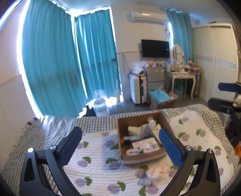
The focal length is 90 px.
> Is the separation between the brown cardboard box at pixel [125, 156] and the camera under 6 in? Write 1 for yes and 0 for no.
0
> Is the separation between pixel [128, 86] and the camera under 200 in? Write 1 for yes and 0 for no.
1
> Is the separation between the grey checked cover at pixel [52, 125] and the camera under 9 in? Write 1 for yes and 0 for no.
0
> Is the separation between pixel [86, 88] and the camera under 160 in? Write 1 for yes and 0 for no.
1
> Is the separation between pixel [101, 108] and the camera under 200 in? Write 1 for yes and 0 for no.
1
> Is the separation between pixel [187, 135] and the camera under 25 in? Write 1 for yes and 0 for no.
1
